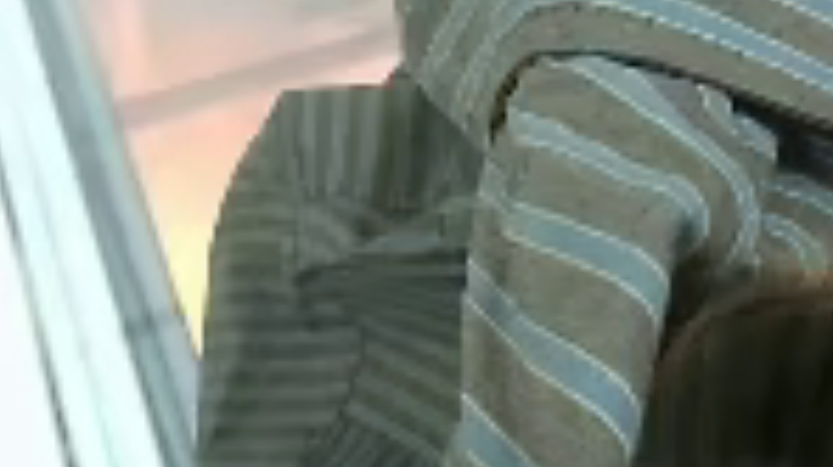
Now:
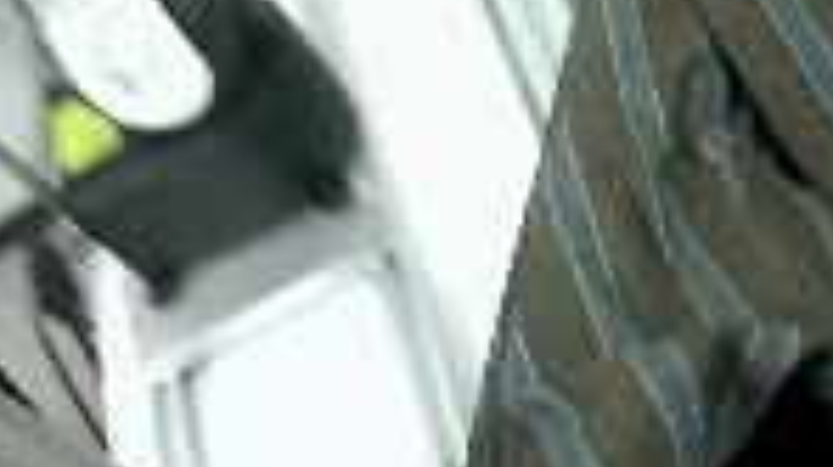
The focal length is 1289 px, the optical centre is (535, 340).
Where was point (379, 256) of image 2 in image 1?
out of view
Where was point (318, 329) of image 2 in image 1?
out of view
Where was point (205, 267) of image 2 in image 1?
out of view
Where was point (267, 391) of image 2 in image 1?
out of view
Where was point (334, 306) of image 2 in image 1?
out of view
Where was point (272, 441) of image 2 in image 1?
out of view
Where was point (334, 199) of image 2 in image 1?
out of view
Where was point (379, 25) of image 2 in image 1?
out of view
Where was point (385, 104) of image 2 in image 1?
out of view
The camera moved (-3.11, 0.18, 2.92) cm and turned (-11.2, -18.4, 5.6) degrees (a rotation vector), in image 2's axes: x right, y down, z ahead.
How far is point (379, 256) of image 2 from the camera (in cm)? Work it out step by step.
Same point in image 1: out of view, so can't triangulate
Depth by eye ≈ 61.8 cm
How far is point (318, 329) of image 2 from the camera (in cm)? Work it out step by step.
Same point in image 1: out of view, so can't triangulate
Depth by eye ≈ 61.4 cm
